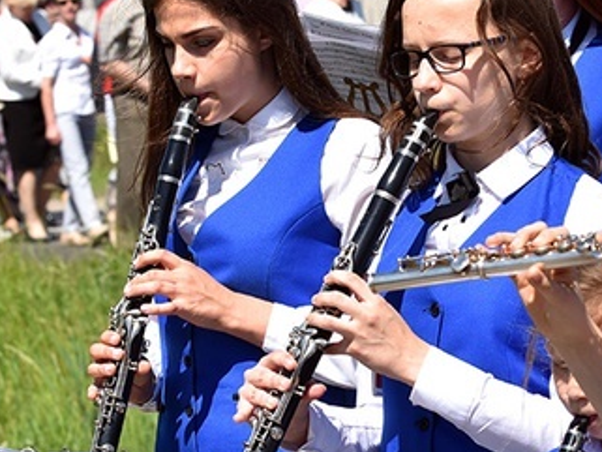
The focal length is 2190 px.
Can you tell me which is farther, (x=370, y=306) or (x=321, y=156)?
(x=321, y=156)

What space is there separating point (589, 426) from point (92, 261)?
700 centimetres

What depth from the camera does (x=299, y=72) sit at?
12.8ft

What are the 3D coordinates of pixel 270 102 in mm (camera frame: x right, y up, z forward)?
(-53, 219, 3894)

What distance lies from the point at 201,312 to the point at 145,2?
1.95ft

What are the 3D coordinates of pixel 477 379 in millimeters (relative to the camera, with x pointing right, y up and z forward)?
(262, -229, 3250)

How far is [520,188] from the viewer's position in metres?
3.41

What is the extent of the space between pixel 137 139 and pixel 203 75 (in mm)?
6184

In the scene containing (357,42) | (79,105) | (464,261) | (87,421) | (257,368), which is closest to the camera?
(464,261)

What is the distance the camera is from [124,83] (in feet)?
14.1

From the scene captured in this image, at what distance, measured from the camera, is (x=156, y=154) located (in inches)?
159

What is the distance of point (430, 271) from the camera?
278 centimetres

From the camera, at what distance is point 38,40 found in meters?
14.7

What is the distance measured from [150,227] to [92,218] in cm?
1021

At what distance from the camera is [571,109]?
352 cm

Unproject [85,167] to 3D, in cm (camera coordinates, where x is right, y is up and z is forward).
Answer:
(-137, 37, 1405)

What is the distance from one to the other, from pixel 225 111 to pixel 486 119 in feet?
2.03

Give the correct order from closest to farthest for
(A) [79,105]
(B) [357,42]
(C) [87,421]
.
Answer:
(B) [357,42], (C) [87,421], (A) [79,105]

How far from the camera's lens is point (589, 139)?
3.57 metres

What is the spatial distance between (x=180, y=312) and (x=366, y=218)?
0.41m

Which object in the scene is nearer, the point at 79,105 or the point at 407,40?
the point at 407,40

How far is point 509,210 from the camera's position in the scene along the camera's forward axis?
11.1 feet
